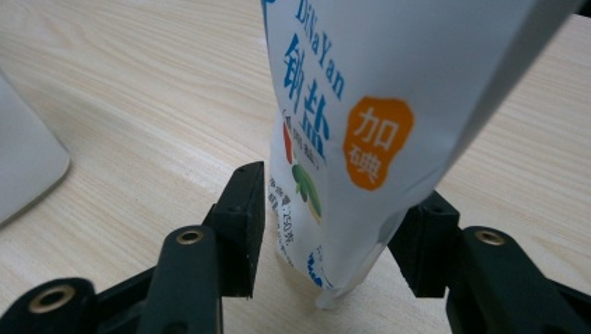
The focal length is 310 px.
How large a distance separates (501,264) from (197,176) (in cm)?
15.3

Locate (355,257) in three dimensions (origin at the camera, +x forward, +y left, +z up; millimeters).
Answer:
(68, -13, -20)

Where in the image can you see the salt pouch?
(336, 104)

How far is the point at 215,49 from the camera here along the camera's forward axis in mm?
260

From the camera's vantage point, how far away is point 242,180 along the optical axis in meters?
0.089

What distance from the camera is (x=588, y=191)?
184 millimetres

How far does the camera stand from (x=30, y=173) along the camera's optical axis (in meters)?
0.151

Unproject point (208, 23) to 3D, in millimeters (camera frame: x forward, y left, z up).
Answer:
(288, 82, 137)

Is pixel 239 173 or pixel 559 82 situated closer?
pixel 239 173

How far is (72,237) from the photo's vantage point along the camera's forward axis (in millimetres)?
150

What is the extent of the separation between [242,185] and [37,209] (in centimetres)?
14.2

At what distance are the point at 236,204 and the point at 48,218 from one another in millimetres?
140

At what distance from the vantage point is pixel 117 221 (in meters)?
0.157

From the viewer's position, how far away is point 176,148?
0.190 meters

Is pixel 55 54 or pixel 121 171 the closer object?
pixel 121 171

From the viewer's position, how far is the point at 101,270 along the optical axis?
0.465 ft

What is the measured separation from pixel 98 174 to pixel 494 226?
0.735 ft

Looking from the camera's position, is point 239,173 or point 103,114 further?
point 103,114
